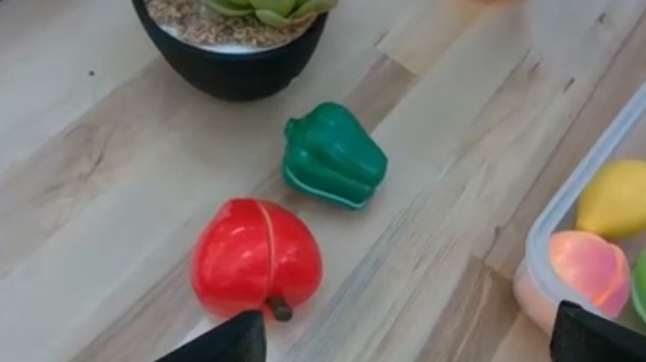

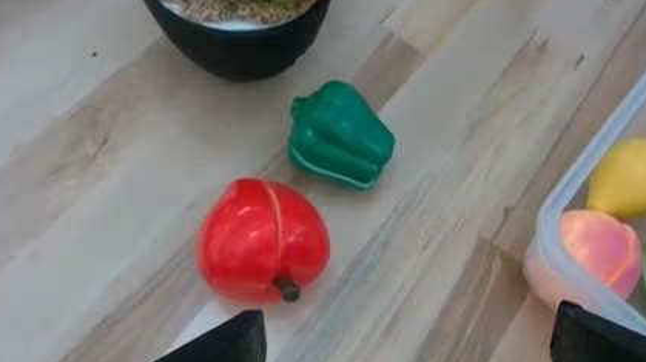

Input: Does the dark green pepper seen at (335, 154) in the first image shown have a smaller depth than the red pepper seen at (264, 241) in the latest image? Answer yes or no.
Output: No.
